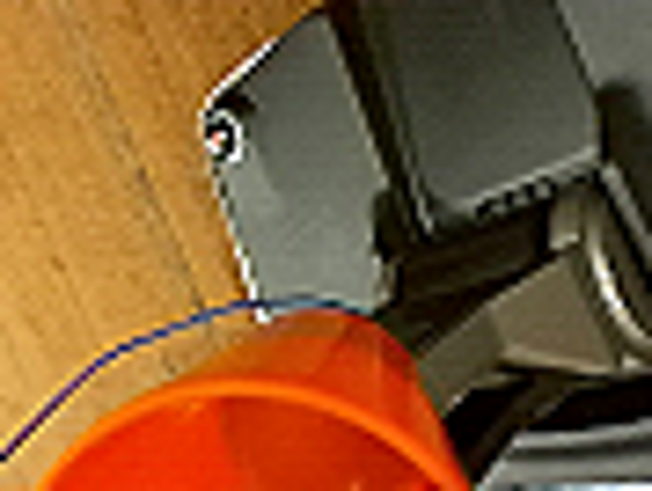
distance from camera to the surface at (47, 32)?
1311 millimetres
Is there an orange bowl in view?
yes
Depth check: which is nearer the camera, the surface at (384, 238) or the surface at (538, 274)?
the surface at (538, 274)
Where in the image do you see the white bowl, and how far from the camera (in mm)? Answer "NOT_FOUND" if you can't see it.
NOT_FOUND
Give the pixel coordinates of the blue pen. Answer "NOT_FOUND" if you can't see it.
NOT_FOUND
